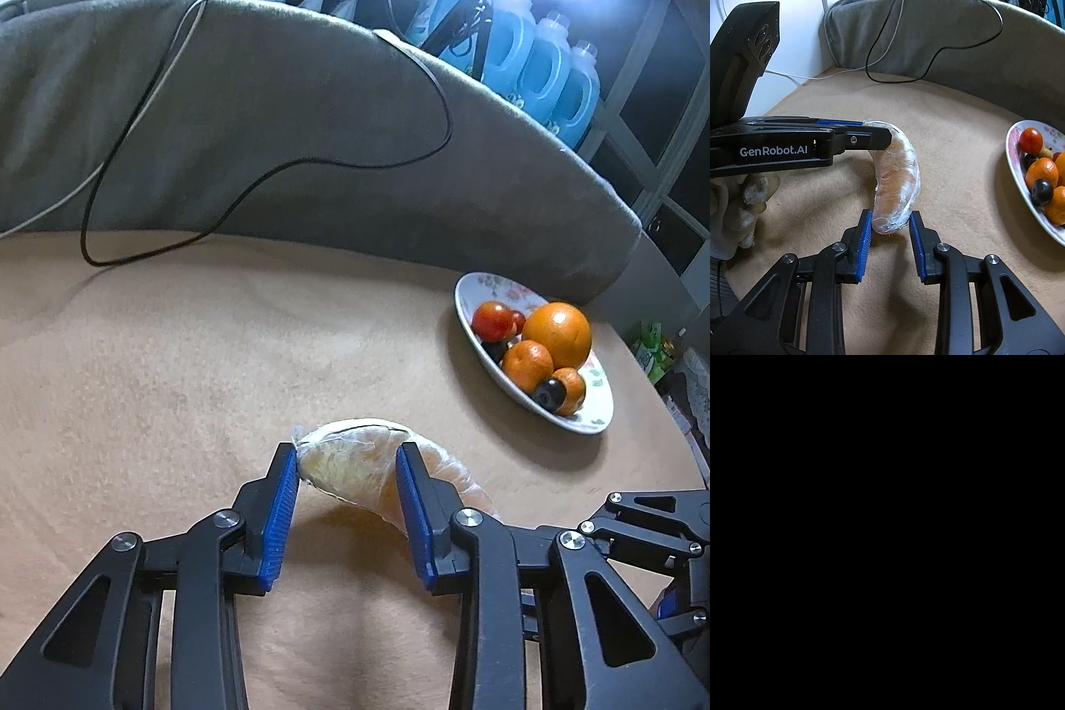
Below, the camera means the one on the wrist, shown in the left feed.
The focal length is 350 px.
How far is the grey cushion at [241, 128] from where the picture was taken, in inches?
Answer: It's 7.7 in away.
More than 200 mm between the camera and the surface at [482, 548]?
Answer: No.
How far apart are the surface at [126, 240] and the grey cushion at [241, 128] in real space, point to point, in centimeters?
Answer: My estimate is 11.7 cm.
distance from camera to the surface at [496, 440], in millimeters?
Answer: It's 210 mm away.
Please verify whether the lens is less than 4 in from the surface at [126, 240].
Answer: No.
